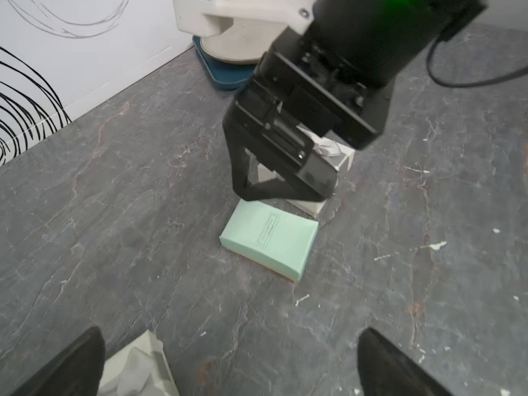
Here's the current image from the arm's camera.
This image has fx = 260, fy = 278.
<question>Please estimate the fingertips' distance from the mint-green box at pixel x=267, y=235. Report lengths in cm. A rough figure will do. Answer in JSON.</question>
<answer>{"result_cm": 15}</answer>
